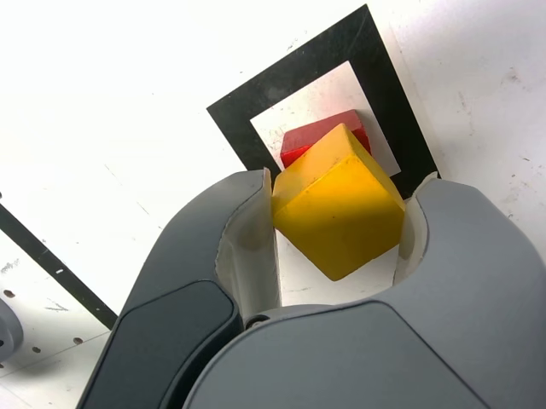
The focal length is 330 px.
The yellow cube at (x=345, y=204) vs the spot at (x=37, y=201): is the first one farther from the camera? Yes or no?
No

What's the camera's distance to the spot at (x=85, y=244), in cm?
24.5 cm

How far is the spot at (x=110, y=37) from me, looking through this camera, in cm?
17.6 cm

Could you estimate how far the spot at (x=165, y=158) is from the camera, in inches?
8.1 in

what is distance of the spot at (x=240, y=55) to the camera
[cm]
17.3 cm

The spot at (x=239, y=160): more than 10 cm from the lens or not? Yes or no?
Yes

